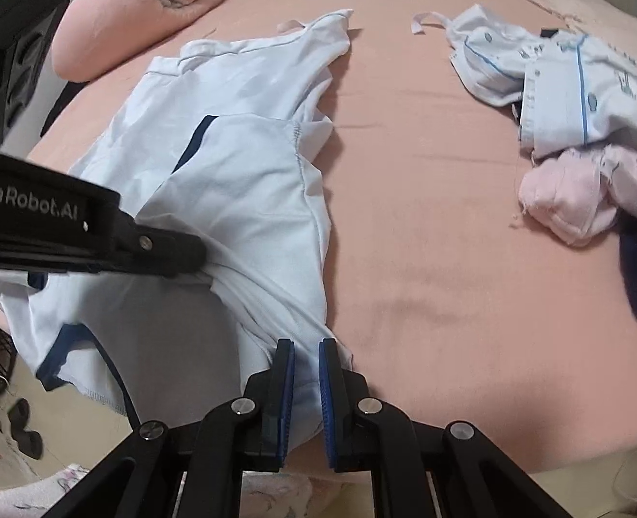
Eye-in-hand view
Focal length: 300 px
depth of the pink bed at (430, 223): 140 millimetres
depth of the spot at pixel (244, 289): 123 millimetres
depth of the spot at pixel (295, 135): 150 millimetres
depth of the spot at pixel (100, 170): 197 millimetres
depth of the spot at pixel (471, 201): 140 millimetres
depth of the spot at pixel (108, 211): 74 millimetres
